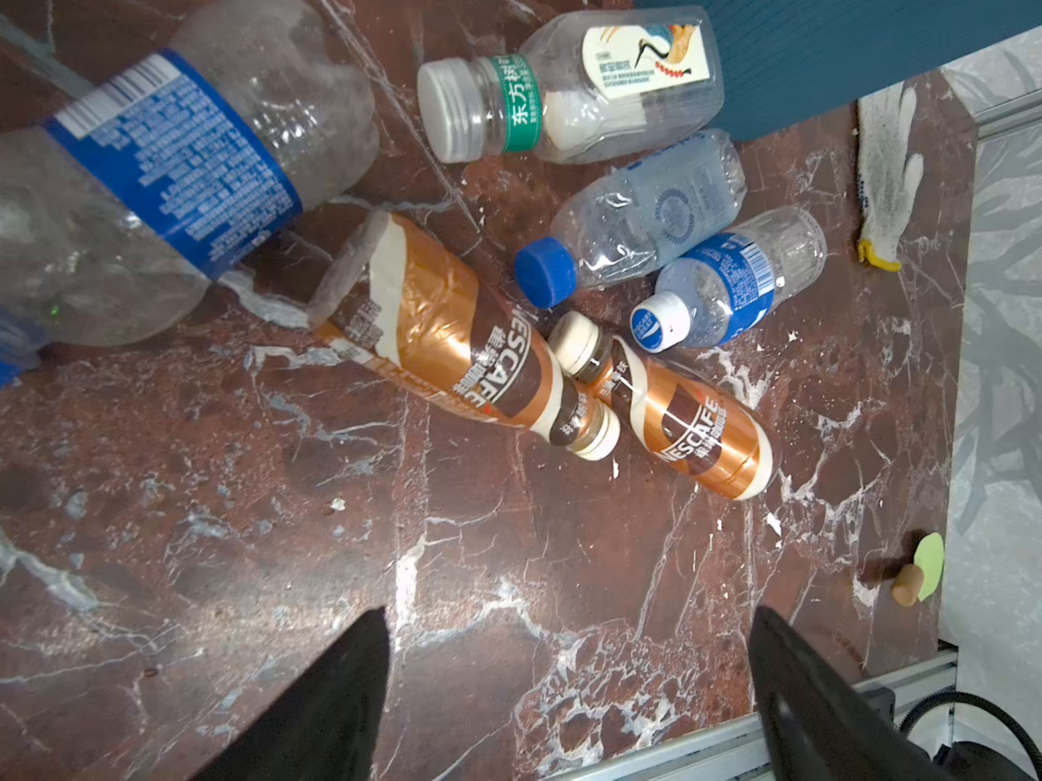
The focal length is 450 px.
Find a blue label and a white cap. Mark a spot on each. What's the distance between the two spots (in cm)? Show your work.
Blue label: pixel (156, 135), depth ~ 13.3 cm
White cap: pixel (661, 317), depth ~ 26.0 cm
Offset in the image plane ~ 18.0 cm
Depth offset = 26.0 - 13.3 = 12.7 cm
Distance = sqrt(offset in the image plane**2 + depth offset**2) = sqrt(18.0**2 + 12.7**2) = 22.0 cm
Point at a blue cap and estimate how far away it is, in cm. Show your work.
Location: (546, 261)
Opposite edges: (521, 287), (573, 257)
Span in pixels = sqrt((573 - 521)**2 + (287 - 257)**2) = 60 px
Actual span ~ 3.2 cm
Distance from the camera = focal length * actual span / span in pixels = 450 * 3.2 / 60 = 24.0 cm
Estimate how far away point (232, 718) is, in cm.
19.0
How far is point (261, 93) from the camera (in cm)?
14.7
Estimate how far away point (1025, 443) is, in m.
0.604
